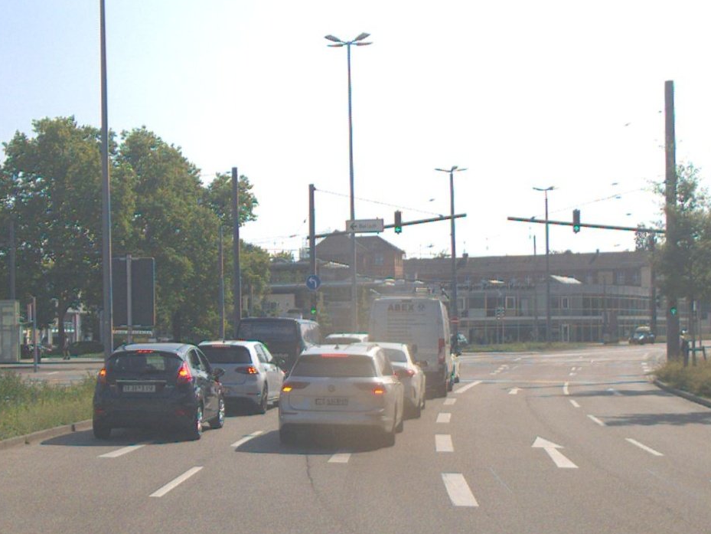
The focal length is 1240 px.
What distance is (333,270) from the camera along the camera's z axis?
49505 mm

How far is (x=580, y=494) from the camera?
42.2ft

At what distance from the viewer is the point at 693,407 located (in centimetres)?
2881

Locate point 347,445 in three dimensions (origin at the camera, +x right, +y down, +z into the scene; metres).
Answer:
(-0.13, 2.51, 18.25)

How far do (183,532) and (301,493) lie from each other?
2.72m

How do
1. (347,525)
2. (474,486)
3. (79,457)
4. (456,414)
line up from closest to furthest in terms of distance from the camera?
(347,525), (474,486), (79,457), (456,414)

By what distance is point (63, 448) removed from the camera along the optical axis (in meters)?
16.9

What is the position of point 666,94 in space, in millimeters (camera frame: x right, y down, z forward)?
(11910, -6284, 49328)

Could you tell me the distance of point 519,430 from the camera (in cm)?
2139

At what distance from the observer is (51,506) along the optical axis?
1102cm

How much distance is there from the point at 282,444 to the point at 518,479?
5.13 metres

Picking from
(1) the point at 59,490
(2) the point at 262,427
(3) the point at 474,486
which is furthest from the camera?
(2) the point at 262,427

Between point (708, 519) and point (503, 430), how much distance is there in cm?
1017

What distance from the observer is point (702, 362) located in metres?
36.3

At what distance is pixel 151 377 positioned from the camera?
18.5 metres

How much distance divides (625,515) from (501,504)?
114 centimetres

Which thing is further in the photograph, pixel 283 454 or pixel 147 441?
pixel 147 441

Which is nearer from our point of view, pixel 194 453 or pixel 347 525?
pixel 347 525

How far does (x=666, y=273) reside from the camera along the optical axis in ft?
160

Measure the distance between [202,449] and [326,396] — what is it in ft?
6.25

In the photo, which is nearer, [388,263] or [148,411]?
[148,411]

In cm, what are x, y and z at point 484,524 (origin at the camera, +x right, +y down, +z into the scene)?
(109, 209, 1057)

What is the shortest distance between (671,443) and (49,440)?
952cm
